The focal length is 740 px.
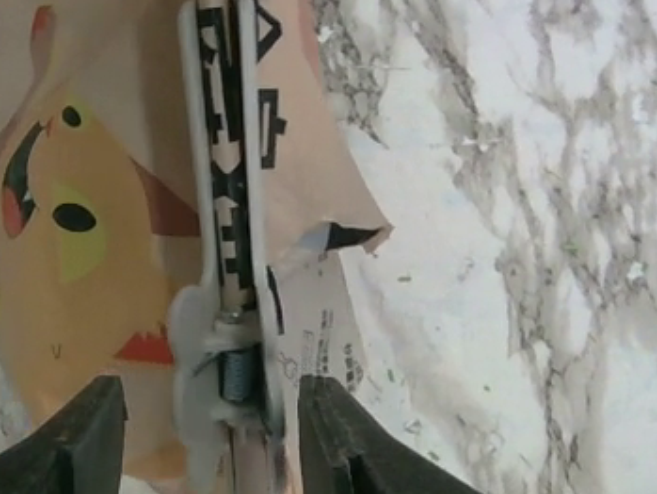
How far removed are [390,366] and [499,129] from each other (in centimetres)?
13.0

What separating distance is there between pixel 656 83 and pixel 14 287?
35.8cm

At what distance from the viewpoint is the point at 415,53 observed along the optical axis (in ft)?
1.193

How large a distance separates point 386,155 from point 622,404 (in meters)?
0.182

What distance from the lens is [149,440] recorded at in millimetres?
185

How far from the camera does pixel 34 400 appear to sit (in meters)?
0.198

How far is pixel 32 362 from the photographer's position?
196 mm

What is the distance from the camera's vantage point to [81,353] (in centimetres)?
18.9

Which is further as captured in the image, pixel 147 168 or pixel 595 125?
pixel 595 125

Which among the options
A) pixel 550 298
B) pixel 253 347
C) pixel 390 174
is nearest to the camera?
pixel 253 347

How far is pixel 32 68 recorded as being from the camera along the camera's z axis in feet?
0.603

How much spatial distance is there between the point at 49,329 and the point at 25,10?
0.269 feet

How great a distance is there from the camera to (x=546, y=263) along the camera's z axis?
0.385 m

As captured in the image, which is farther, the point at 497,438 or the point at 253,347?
the point at 497,438

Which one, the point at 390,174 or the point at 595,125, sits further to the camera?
the point at 595,125

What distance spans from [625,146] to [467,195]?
10.1cm

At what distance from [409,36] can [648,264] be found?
0.580 feet

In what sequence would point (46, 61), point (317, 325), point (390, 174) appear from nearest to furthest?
point (46, 61), point (317, 325), point (390, 174)

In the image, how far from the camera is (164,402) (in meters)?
0.182

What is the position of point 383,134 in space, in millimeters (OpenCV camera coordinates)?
(24, -51, 353)

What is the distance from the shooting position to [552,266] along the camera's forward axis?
386mm

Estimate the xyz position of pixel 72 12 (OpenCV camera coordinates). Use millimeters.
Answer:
(-61, -56, 174)

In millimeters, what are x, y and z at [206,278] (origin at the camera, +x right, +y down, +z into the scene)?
(-26, 6, 152)
